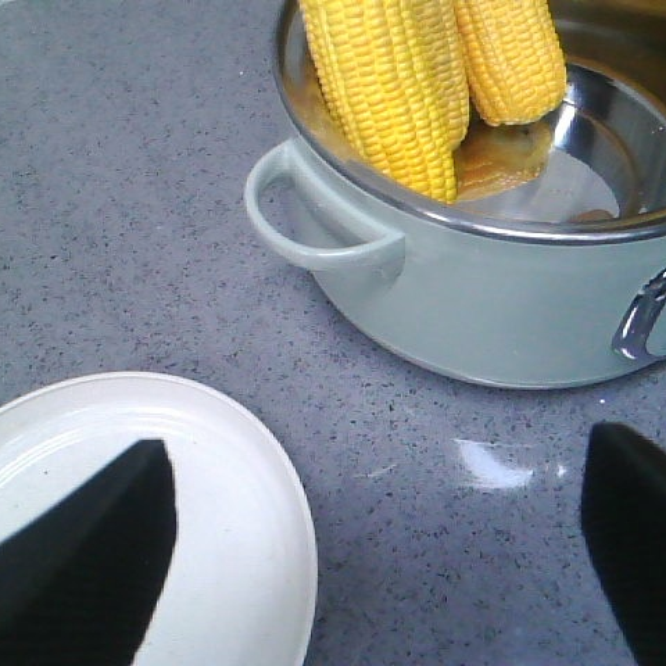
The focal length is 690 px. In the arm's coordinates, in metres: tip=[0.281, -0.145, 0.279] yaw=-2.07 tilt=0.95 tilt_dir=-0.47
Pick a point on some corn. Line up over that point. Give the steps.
Corn: pixel (515, 65)
Going straight down, the gripper lands at: (385, 637)
Gap right in the image ≈ 0.066 m
Gap up in the image ≈ 0.248 m
Image right, in the arm's axes = (cos(yaw), sin(yaw)) = (cos(-2.07), sin(-2.07)) = (-0.479, -0.878)
Image up, in the arm's axes = (-sin(yaw), cos(yaw)) = (0.878, -0.479)
Move = gap right × image right + gap up × image up = 0.066 × (-0.479, -0.878) + 0.248 × (0.878, -0.479) = (0.186, -0.177) m
Target = tip + move = (0.281, -0.145) + (0.186, -0.177) = (0.467, -0.322) m
Length of the move = √(0.186² + (-0.177)²) = 0.257 m
Lined up to begin with (within 0.02 m)? 0.257 ≥ 0.02, so no
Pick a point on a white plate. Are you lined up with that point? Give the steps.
White plate: pixel (237, 597)
Going straight down, the gripper lands at: (385, 637)
Gap right in the image ≈ -0.063 m
Gap up in the image ≈ 0.015 m
Image right, in the arm's axes = (cos(yaw), sin(yaw)) = (cos(-2.07), sin(-2.07)) = (-0.479, -0.878)
Image up, in the arm's axes = (-sin(yaw), cos(yaw)) = (0.878, -0.479)
Move = gap right × image right + gap up × image up = -0.063 × (-0.479, -0.878) + 0.015 × (0.878, -0.479) = (0.043, 0.048) m
Target = tip + move = (0.281, -0.145) + (0.043, 0.048) = (0.324, -0.097) m
Length of the move = √(0.043² + 0.048²) = 0.064 m
Lined up (within 0.02 m)? 0.064 ≥ 0.02, so no
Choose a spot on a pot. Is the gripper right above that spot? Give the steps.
Pot: pixel (580, 276)
Going straight down, the gripper lands at: (385, 637)
Gap right in the image ≈ 0.073 m
Gap up in the image ≈ 0.106 m
Image right, in the arm's axes = (cos(yaw), sin(yaw)) = (cos(-2.07), sin(-2.07)) = (-0.479, -0.878)
Image up, in the arm's axes = (-sin(yaw), cos(yaw)) = (0.878, -0.479)
Move = gap right × image right + gap up × image up = 0.073 × (-0.479, -0.878) + 0.106 × (0.878, -0.479) = (0.058, -0.115) m
Target = tip + move = (0.281, -0.145) + (0.058, -0.115) = (0.339, -0.260) m
Length of the move = √(0.058² + (-0.115)²) = 0.129 m
Lined up (within 0.02 m)? 0.129 ≥ 0.02, so no
